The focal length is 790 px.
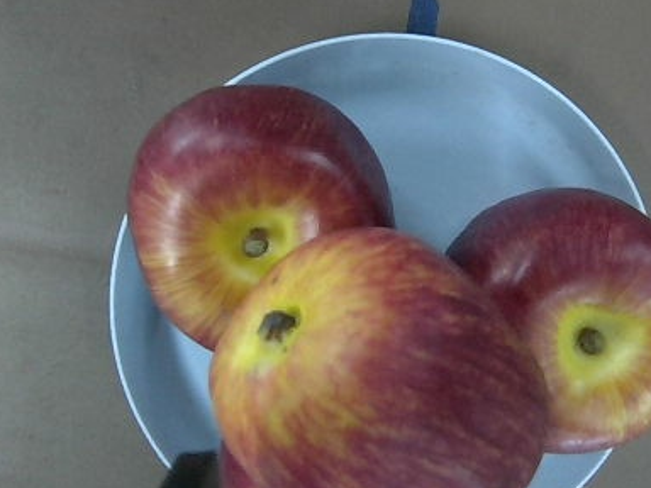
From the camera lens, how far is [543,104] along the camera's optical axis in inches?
9.85

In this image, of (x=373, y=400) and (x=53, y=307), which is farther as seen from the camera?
(x=53, y=307)

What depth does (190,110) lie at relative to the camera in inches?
8.36

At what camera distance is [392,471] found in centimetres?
15.5

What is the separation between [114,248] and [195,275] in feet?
0.209

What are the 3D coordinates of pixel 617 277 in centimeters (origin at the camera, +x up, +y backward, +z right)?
(-0.9, -20.7, 7.9)

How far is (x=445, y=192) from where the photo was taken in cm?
26.9

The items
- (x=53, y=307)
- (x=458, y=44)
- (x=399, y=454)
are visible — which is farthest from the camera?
(x=53, y=307)

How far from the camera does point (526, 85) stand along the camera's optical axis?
247mm

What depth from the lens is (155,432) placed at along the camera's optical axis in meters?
0.275

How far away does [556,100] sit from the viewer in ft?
0.808

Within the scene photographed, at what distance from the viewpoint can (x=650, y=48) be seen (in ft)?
0.852

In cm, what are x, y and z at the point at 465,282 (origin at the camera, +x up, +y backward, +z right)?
(-0.8, -17.3, 3.1)

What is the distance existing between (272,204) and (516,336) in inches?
2.80

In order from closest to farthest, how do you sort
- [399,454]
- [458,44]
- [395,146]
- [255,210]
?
[399,454] → [255,210] → [458,44] → [395,146]

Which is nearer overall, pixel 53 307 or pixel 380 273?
pixel 380 273

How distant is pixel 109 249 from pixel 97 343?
3.4 cm

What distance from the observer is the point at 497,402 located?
161 mm

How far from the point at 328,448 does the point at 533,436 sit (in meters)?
0.045

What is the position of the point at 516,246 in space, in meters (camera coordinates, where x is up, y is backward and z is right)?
(-0.001, -0.215, 0.053)

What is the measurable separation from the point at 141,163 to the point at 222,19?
0.249ft

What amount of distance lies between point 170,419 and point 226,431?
0.371 ft

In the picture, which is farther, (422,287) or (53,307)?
(53,307)
